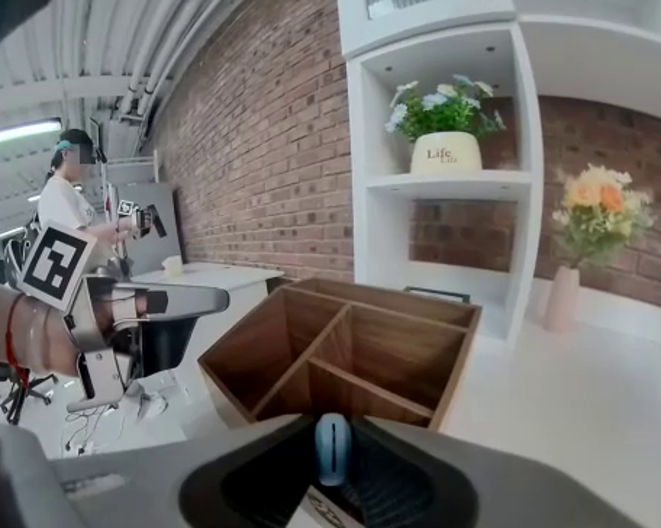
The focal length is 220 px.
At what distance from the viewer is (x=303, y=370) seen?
0.139 meters

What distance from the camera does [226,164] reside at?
47.89 inches

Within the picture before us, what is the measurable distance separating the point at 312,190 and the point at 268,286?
0.516 meters

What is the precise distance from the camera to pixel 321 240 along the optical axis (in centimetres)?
87.9

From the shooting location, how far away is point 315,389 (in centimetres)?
14.1

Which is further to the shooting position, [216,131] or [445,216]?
[216,131]

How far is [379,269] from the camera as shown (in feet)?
1.454

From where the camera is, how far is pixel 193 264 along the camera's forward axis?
1.500 metres

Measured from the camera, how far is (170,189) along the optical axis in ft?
5.781

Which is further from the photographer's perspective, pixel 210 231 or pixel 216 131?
pixel 210 231

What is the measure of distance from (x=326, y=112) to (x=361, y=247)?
643 millimetres

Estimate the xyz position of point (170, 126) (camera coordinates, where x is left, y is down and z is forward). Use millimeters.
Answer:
(1584, -1443, 1806)

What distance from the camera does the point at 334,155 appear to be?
775mm

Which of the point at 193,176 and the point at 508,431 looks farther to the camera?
the point at 193,176

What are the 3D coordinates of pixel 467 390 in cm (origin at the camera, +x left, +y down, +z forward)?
(-16.0, 14.1, 19.8)

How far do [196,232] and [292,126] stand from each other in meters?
1.275

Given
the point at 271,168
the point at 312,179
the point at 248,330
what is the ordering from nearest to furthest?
the point at 248,330
the point at 312,179
the point at 271,168

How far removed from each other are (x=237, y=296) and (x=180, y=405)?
0.906 meters

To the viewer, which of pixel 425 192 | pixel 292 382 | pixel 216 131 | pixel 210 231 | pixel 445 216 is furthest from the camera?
pixel 210 231

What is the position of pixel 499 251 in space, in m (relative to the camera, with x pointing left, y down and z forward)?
(-0.441, -0.048, 0.494)

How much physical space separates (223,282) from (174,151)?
1.763 m

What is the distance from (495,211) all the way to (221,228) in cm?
145.0

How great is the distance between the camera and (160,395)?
1031 millimetres
